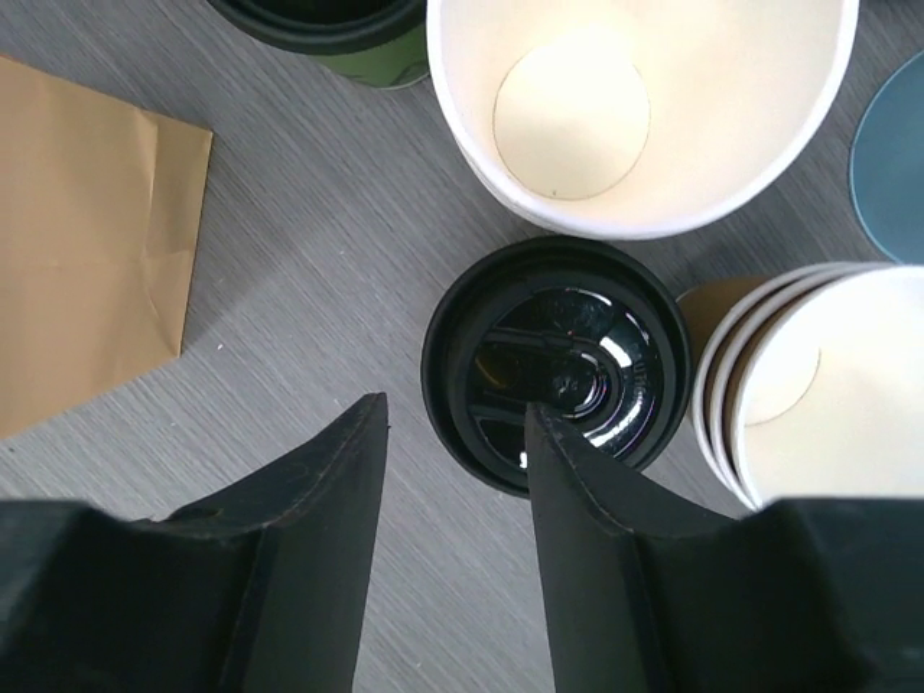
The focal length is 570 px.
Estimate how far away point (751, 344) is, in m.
0.163
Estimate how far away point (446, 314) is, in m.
0.180
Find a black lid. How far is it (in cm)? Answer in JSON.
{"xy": [556, 321], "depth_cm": 17.1}
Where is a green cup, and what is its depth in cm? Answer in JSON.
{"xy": [370, 42], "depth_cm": 15.4}
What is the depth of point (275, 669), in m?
0.070
